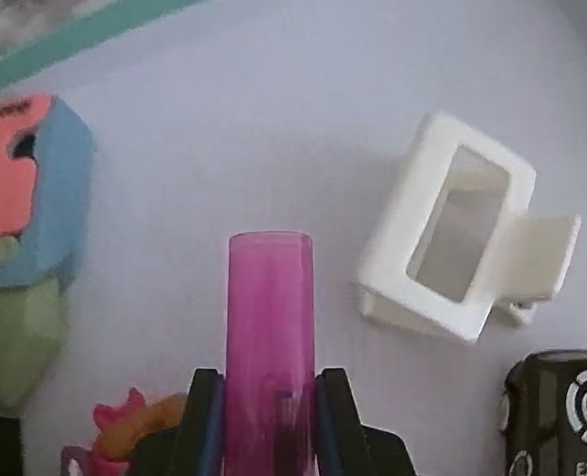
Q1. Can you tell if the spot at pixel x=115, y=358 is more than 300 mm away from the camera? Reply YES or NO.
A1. NO

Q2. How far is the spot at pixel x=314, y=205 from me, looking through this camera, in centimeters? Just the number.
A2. 16.7

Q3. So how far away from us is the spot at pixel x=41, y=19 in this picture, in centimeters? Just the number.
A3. 22.2

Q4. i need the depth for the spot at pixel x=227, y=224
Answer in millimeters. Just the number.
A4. 169

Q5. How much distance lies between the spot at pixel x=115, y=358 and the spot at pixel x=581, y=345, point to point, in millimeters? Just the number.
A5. 135

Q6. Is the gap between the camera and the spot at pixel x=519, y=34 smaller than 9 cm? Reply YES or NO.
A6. NO

